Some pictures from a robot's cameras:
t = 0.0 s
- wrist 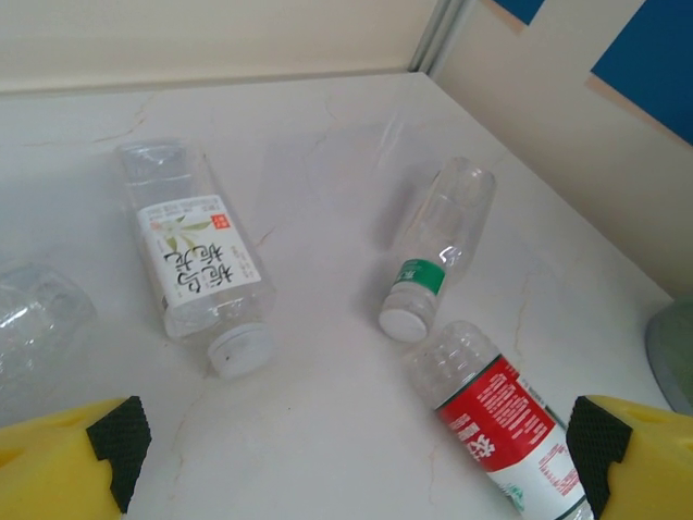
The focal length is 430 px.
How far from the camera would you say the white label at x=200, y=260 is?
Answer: About 0.277 meters
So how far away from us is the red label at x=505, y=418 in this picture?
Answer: About 0.268 meters
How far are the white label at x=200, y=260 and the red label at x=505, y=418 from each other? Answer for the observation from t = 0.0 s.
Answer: About 0.219 meters
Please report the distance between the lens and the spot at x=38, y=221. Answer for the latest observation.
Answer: About 0.311 meters
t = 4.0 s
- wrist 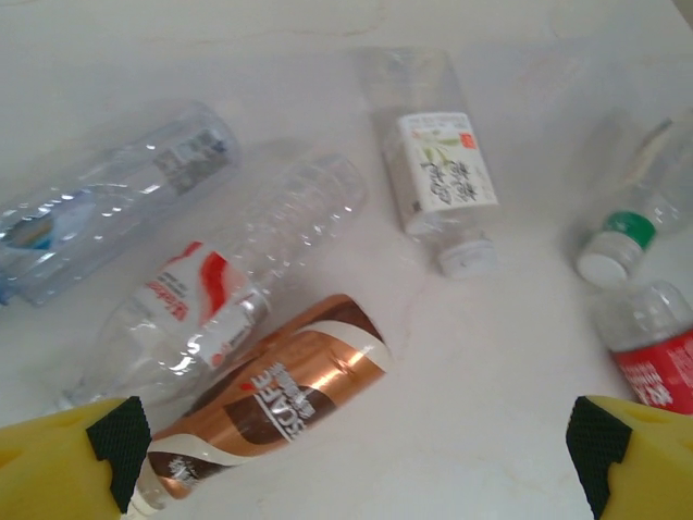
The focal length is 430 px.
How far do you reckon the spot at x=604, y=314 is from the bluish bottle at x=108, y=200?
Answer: About 0.374 meters
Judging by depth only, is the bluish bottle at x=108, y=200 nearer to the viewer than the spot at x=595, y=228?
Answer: Yes
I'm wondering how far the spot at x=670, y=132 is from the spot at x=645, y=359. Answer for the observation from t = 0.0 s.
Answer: About 0.281 meters
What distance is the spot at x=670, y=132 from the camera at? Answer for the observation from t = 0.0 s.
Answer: About 0.508 meters
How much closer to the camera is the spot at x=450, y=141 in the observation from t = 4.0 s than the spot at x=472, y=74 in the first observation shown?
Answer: 0.355 meters
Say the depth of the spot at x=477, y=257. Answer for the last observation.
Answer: About 0.301 meters
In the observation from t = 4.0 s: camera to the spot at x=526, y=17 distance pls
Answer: About 0.487 meters
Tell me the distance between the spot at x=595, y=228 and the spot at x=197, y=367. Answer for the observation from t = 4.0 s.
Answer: About 0.366 meters
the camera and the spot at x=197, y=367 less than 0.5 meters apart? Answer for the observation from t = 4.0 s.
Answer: Yes
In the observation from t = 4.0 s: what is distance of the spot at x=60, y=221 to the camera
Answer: About 0.236 meters
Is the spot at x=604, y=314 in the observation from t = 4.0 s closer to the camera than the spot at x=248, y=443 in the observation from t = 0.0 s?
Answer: No
